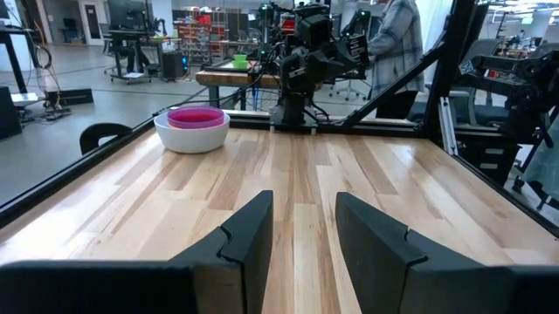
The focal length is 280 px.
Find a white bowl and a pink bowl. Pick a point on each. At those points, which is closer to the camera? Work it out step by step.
White bowl: at (187, 140), depth ≈ 57.2 cm
Pink bowl: at (185, 113), depth ≈ 65.2 cm
Depths: 57.2 < 65.2
Closer to the camera: white bowl
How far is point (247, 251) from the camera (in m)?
0.062
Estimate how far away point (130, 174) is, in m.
0.495
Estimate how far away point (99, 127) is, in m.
0.604
